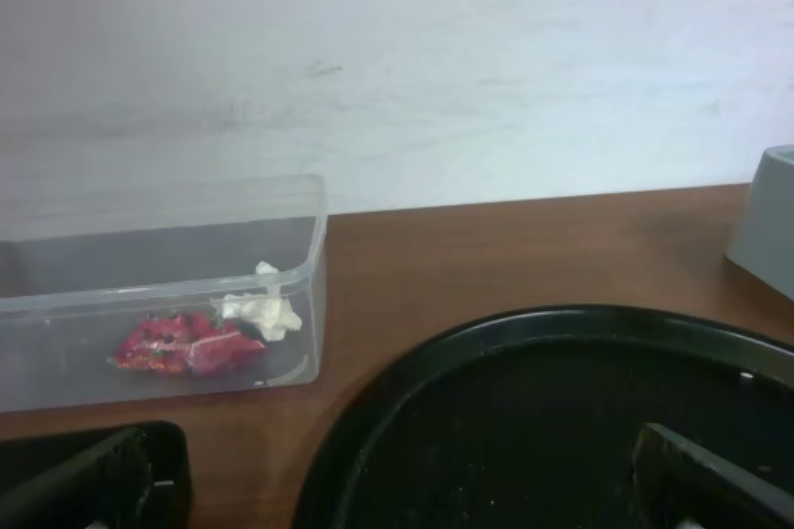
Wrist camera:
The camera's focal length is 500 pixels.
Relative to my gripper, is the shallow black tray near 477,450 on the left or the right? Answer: Right.
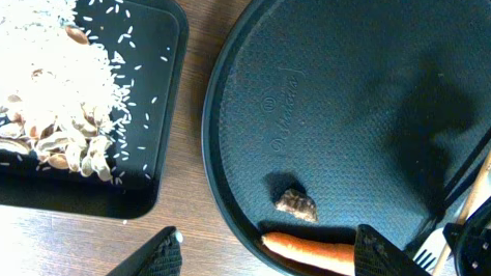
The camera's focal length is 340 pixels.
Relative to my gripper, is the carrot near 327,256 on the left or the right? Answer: Right.
